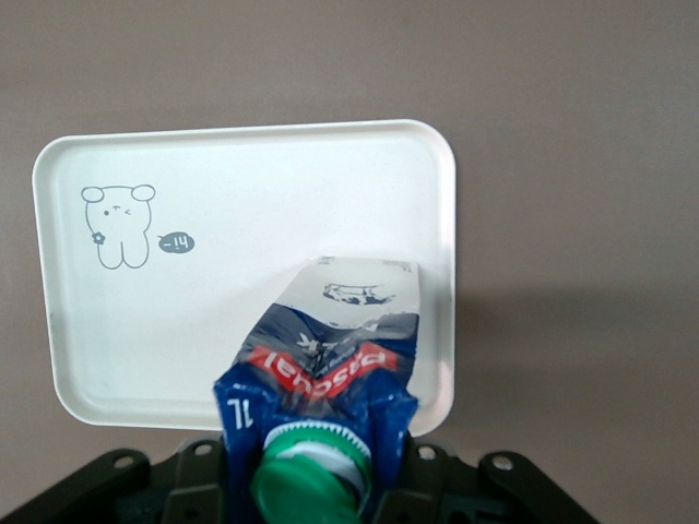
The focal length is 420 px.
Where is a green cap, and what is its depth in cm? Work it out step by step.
Location: (311, 479)
Endpoints: (256, 472), (369, 472)
Apparent size = 369 − 256 = 113 px
Real size ≈ 2.7 cm
Distance = focal length × real size / apparent size = 420 × 2.7 / 113 = 10.0 cm
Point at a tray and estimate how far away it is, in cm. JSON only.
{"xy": [158, 281], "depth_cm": 32.0}
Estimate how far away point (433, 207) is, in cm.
28.4
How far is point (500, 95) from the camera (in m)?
0.280
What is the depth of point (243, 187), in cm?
30.5
